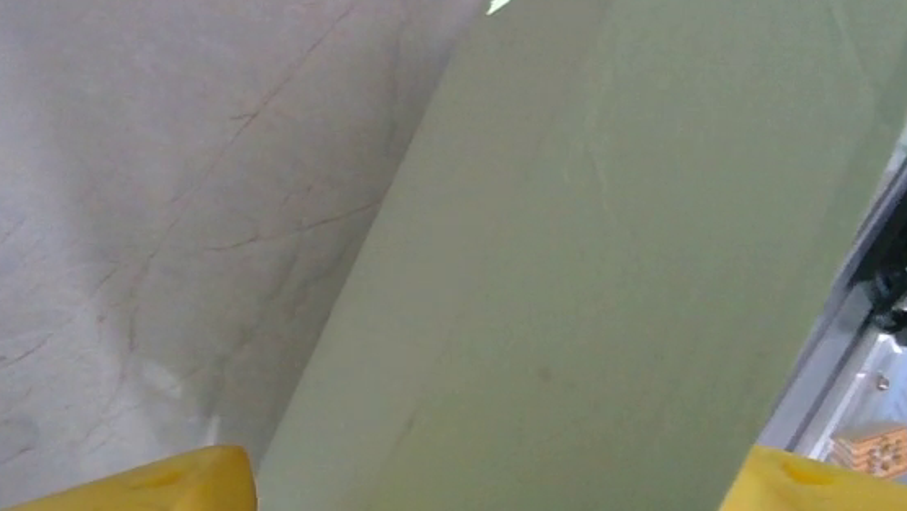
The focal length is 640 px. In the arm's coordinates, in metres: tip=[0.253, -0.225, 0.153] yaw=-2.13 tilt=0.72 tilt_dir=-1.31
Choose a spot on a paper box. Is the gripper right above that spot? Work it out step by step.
Paper box: at (615, 302)
Spot straight below the gripper: (480, 481)
Gap right in the picture ≈ 0.006 m
Gap up in the picture ≈ 0.026 m
Picture right, in the arm's axes = (cos(yaw), sin(yaw)) = (cos(-2.13), sin(-2.13)) = (-0.531, -0.848)
Picture up, in the arm's axes = (-sin(yaw), cos(yaw)) = (0.848, -0.531)
Move = gap right × picture right + gap up × picture up = 0.006 × (-0.531, -0.848) + 0.026 × (0.848, -0.531) = (0.019, -0.019) m
Target = tip + move = (0.253, -0.225) + (0.019, -0.019) = (0.272, -0.244) m
Length of the move = √(0.019² + (-0.019)²) = 0.027 m
Lined up (within 0.02 m)? 0.027 ≥ 0.02, so no
